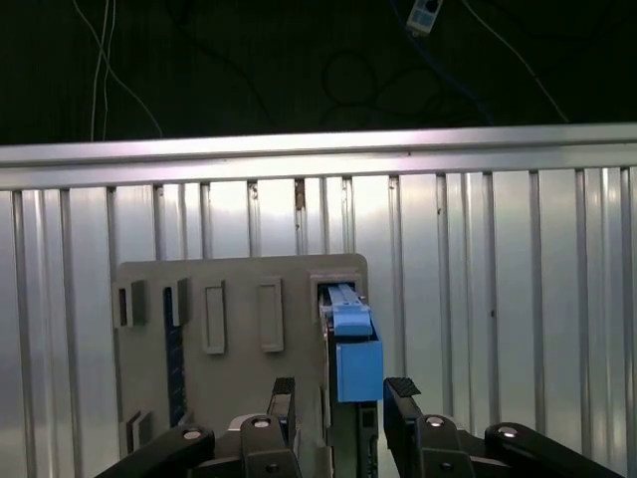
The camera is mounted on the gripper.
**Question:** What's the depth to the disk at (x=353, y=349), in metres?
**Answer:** Its depth is about 0.175 m.

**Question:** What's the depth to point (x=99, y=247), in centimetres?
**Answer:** Roughly 33.2 cm from the viewpoint.

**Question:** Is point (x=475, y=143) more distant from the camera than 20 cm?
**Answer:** Yep.

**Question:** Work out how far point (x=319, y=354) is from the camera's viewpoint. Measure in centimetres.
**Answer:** Close to 32.4 cm.

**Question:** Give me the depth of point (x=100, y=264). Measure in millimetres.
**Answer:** Somewhere near 333 mm.

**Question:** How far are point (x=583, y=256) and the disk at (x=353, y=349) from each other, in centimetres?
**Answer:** Just about 26.9 cm.

